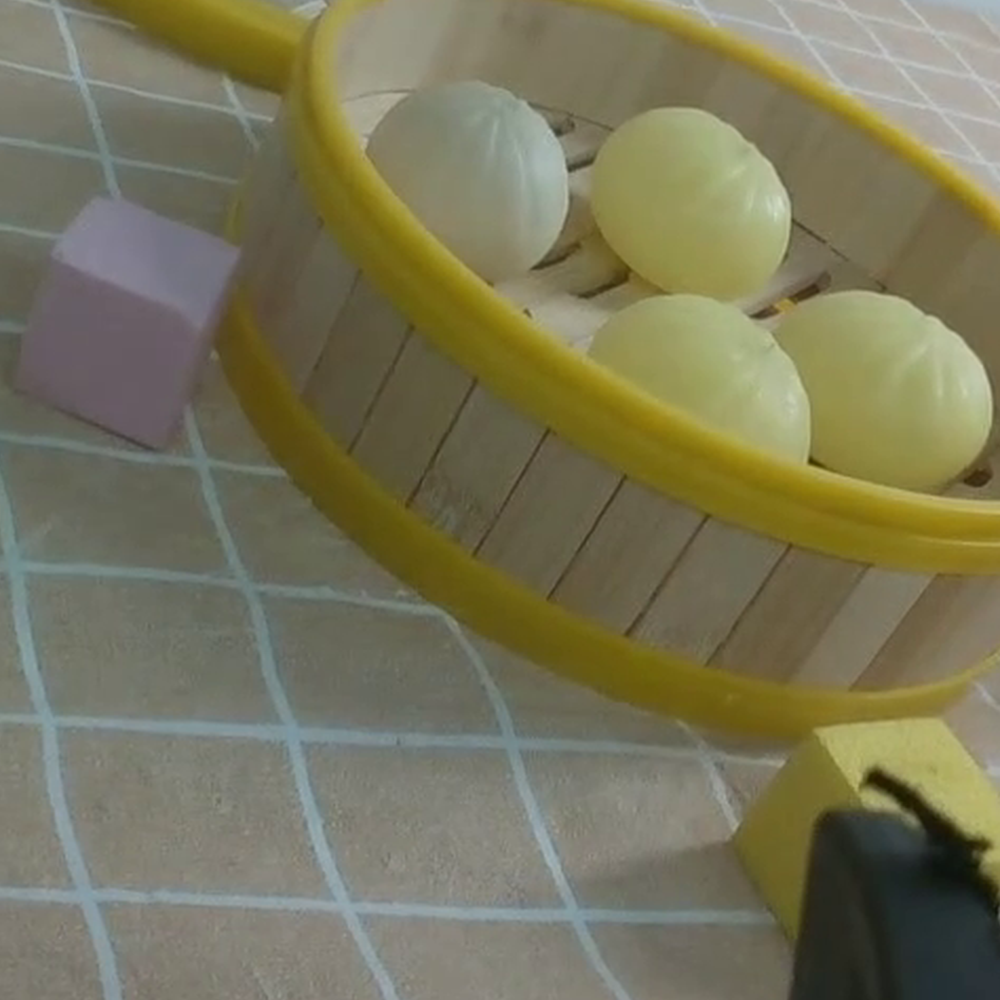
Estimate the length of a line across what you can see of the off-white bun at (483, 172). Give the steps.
True size ≈ 4.9 cm
Edge pixels: (408, 97), (556, 245)
Size in the image = sqrt((556 - 408)^2 + (245 - 97)^2) = 209 px
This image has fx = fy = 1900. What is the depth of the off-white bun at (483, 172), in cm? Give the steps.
Distance from the camera = focal length * true size / size in the image = 1900 * 4.9 / 209 = 44.5 cm
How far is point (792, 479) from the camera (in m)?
0.37
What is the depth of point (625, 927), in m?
0.35
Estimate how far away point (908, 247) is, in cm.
54.2
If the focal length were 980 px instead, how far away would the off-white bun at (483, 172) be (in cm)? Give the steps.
Distance from the camera = focal length * true size / size in the image = 980 * 4.9 / 209 = 23.0 cm
